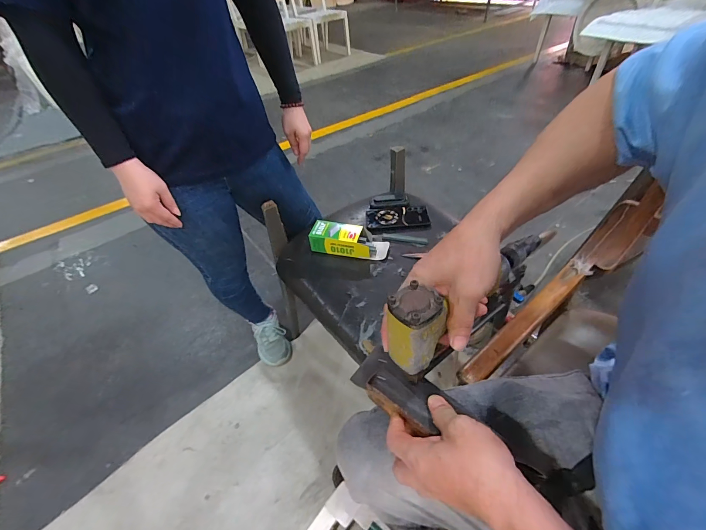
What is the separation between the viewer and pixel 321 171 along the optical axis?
1998 mm

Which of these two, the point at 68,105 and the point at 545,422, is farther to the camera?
the point at 68,105

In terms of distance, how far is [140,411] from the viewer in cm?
103.4

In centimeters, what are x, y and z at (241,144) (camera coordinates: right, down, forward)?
(-22.8, -24.6, 67.4)

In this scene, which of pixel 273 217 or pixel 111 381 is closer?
pixel 273 217

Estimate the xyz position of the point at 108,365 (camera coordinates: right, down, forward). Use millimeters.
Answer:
(-857, 352, 1153)

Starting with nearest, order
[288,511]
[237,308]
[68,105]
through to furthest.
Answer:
[68,105], [288,511], [237,308]

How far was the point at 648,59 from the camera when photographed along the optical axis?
11.72 inches

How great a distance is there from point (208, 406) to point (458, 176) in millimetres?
1687

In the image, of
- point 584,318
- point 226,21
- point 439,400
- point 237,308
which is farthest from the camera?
point 237,308

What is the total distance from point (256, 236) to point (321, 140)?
103.0 cm

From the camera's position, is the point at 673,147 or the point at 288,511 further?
the point at 288,511

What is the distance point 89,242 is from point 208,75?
149.7 cm

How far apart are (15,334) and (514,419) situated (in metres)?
1.727

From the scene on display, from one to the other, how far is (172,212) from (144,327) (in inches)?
34.65

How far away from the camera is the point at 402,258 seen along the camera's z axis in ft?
2.516

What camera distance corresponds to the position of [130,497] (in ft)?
2.847

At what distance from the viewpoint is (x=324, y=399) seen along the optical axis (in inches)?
39.61

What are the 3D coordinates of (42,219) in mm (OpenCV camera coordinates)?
(-2038, -296, 2158)

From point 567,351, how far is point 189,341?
46.66 inches

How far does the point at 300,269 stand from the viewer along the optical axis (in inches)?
30.94

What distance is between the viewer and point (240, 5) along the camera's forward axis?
0.619 metres

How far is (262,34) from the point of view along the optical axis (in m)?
0.662
